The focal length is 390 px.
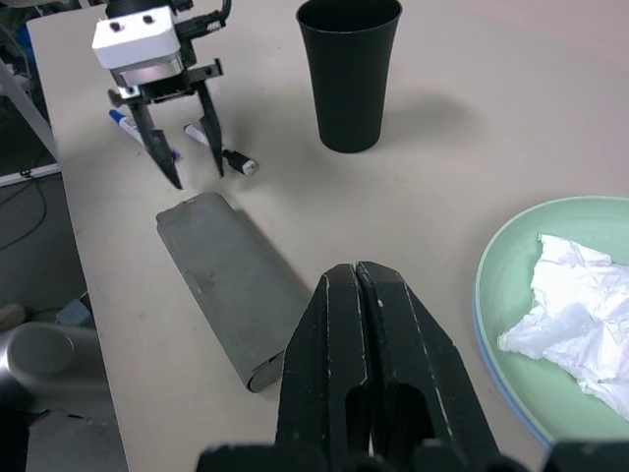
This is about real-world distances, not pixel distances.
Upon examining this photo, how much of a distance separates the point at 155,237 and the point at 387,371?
0.299m

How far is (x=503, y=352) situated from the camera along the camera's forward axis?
225 mm

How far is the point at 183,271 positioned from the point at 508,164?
0.287 meters

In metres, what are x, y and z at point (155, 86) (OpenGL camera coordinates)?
(-0.115, 0.113, -0.286)

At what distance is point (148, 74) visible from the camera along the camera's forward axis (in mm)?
258

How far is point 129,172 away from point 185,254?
0.153 meters

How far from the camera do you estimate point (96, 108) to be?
465mm

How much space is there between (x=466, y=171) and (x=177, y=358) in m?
0.276

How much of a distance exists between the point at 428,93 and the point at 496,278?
24.7cm

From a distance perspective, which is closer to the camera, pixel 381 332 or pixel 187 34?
pixel 381 332

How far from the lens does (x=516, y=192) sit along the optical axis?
1.043ft

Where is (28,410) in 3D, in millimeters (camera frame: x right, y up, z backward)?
(-273, -168, -372)

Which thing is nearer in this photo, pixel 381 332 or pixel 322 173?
pixel 381 332

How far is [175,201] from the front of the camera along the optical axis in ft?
1.146

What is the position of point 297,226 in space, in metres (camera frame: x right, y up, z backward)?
(-0.010, 0.009, -0.317)

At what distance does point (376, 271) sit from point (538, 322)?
19.5cm

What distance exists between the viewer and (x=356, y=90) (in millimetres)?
315

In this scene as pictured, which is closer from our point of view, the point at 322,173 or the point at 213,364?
the point at 213,364

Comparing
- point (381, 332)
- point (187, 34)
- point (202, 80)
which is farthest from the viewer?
point (202, 80)

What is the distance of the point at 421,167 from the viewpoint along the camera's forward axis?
1.138ft

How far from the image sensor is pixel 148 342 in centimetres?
26.2

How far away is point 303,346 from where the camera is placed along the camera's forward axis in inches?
2.75

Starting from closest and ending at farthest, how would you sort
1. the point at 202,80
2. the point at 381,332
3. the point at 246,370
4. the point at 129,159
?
the point at 381,332 → the point at 246,370 → the point at 202,80 → the point at 129,159
